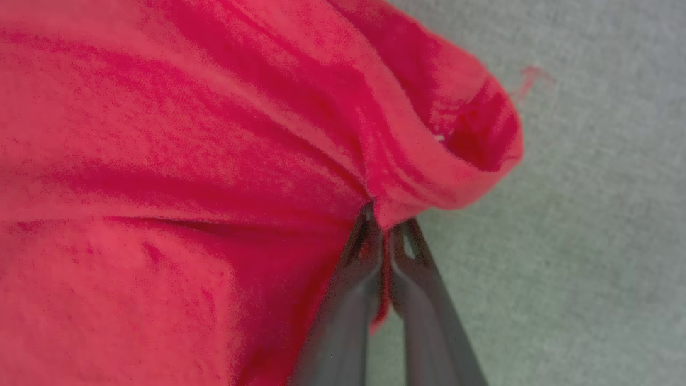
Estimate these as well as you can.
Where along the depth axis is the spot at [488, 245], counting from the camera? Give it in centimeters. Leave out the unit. 10.8
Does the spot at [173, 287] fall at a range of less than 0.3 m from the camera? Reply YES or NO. YES
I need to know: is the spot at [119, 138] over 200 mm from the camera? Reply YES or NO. NO
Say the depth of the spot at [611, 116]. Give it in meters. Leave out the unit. 0.102
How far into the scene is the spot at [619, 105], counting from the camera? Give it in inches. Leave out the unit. 4.0
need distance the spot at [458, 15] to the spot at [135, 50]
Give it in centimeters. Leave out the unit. 8.6
